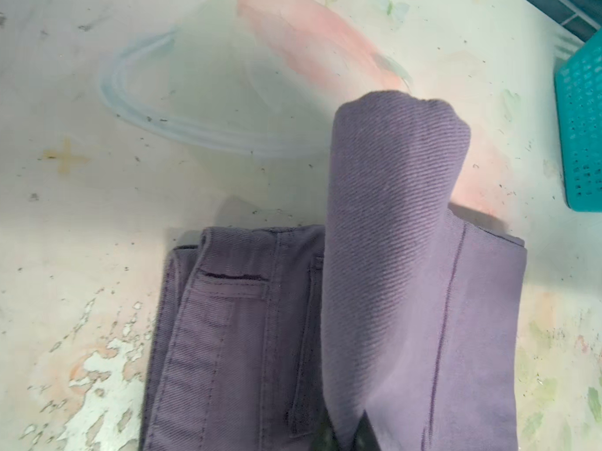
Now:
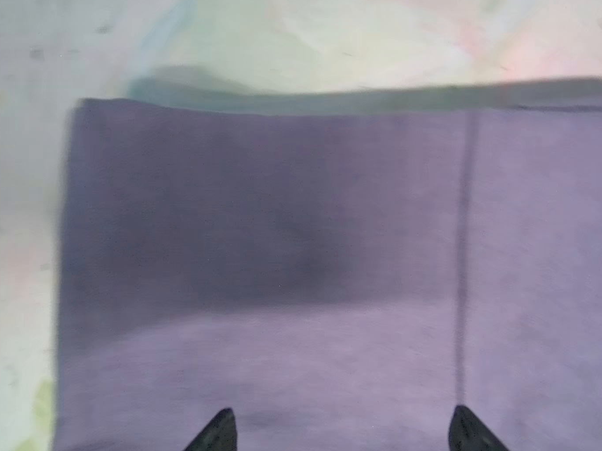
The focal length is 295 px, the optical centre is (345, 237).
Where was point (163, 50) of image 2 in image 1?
[141, 62]
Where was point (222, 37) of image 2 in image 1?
[196, 70]
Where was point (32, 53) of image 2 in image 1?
out of view
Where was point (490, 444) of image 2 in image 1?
on the gripper
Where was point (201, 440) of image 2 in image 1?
on the gripper
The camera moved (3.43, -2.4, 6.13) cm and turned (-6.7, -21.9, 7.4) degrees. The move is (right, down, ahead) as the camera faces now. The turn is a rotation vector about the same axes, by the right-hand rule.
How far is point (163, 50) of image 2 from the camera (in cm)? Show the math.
Match in image 1: (141, 62)
Lens distortion: small, but non-square pixels can throw off triangulation
Depth by eye ≈ 17.7 cm
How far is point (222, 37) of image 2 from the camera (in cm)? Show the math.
Match in image 1: (196, 70)
Lens distortion: small, but non-square pixels can throw off triangulation
Depth by eye ≈ 17.8 cm
